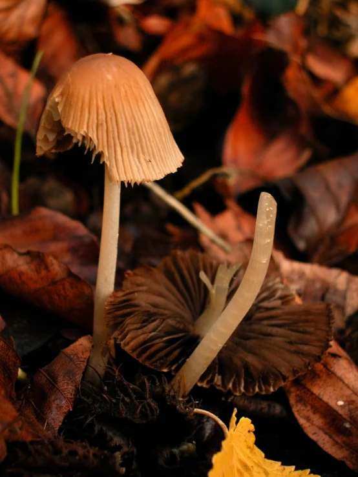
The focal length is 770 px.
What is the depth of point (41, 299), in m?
0.204
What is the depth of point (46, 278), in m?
0.202
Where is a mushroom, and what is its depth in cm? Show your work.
Pixel: (121, 146)
Endpoints: (98, 381), (108, 53)
Apparent size = √((108 − 98)² + (381 − 53)²) = 328 px
Real size ≈ 7.3 cm
Distance from the camera = focal length × real size ÷ apparent size = 770 × 7.3 ÷ 328 = 17.1 cm
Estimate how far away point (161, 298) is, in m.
0.202
